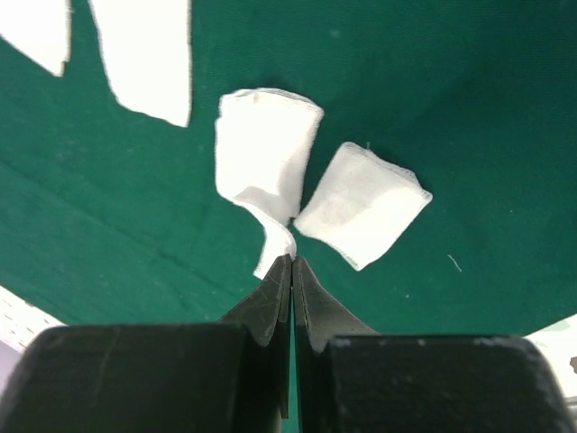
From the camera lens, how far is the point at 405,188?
16.8cm

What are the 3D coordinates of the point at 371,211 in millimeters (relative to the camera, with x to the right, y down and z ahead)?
(39, -6, 183)

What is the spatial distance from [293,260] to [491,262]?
0.342 feet

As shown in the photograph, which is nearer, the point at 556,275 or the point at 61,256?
the point at 556,275

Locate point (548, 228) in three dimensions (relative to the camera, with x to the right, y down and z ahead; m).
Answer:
(0.112, 0.003, 0.155)

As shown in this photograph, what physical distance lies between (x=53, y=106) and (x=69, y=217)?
0.365 feet

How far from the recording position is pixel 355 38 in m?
0.14

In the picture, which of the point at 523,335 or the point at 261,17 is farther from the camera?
the point at 523,335

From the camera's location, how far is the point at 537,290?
0.576ft

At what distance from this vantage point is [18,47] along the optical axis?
0.20 m

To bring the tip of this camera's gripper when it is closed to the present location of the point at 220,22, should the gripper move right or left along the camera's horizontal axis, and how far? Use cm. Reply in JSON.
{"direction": "left", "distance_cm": 3.1}

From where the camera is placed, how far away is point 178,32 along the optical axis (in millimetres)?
160

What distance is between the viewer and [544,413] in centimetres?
2.9

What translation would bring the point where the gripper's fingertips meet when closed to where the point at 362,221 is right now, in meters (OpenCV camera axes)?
(0.037, -0.018, 0.040)

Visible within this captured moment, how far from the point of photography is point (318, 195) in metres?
0.19

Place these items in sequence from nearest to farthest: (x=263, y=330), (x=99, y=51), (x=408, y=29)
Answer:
(x=263, y=330)
(x=408, y=29)
(x=99, y=51)

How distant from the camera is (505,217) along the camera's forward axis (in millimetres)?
159

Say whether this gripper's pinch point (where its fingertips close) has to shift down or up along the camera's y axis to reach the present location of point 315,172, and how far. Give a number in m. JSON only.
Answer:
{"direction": "up", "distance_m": 0.043}

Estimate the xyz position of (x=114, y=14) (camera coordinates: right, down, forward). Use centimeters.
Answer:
(-8.6, -9.8, 16.6)

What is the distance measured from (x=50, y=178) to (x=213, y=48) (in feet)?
0.65

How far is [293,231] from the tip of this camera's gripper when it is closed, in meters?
0.07

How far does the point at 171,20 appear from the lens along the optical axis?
0.517 feet

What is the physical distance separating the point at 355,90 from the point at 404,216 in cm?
6.8

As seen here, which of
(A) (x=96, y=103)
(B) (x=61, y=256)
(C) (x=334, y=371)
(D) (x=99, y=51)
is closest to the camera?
(C) (x=334, y=371)

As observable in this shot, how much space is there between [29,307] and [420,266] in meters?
0.56

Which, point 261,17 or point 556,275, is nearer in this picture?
point 261,17

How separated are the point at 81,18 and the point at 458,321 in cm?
26.1
